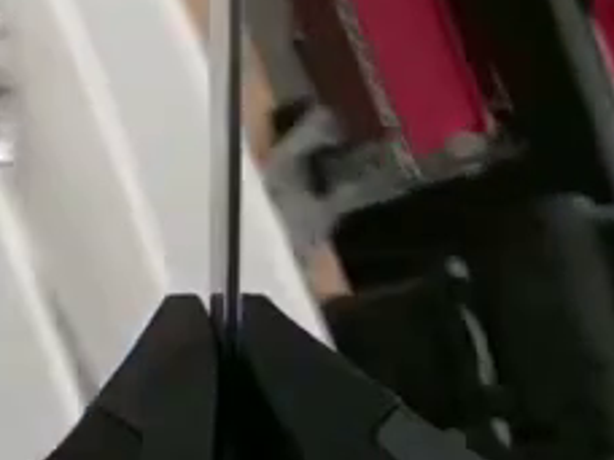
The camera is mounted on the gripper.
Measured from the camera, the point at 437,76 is 238.9 cm away.
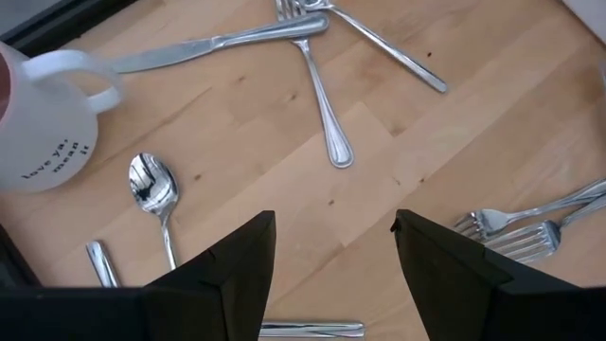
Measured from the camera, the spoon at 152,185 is 25.0 cm away.
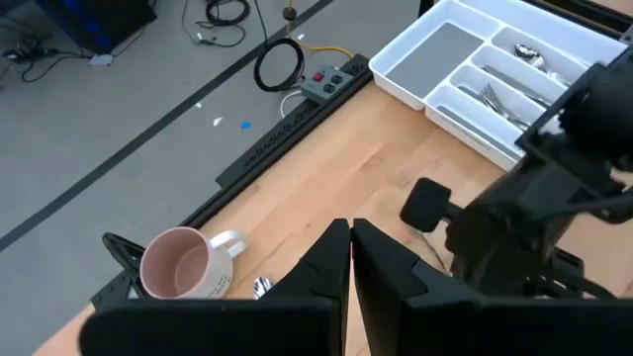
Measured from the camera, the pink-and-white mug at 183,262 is 47.7 cm away.
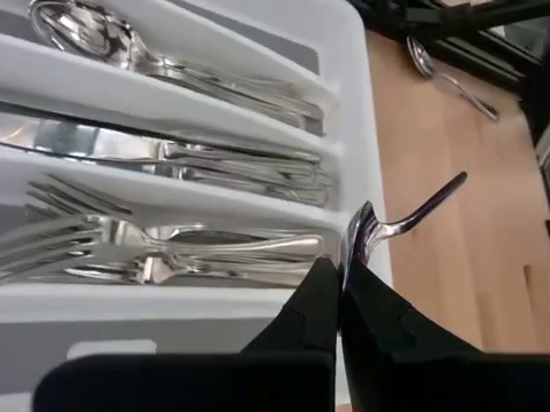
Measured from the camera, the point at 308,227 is 27.3 cm away.
